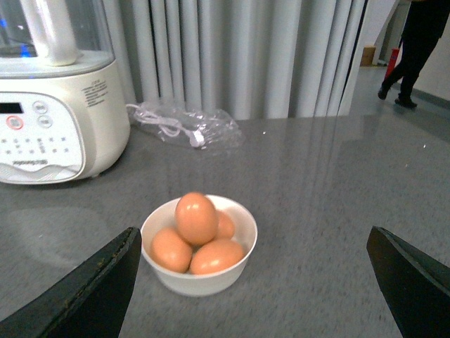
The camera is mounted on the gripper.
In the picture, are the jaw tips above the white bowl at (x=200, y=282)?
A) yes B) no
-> A
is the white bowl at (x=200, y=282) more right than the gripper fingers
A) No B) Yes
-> A
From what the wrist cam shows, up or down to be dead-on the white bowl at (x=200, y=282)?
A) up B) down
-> B
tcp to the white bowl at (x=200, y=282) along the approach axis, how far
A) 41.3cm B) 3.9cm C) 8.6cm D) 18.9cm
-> C
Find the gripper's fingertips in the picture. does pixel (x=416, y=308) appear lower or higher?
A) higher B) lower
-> B
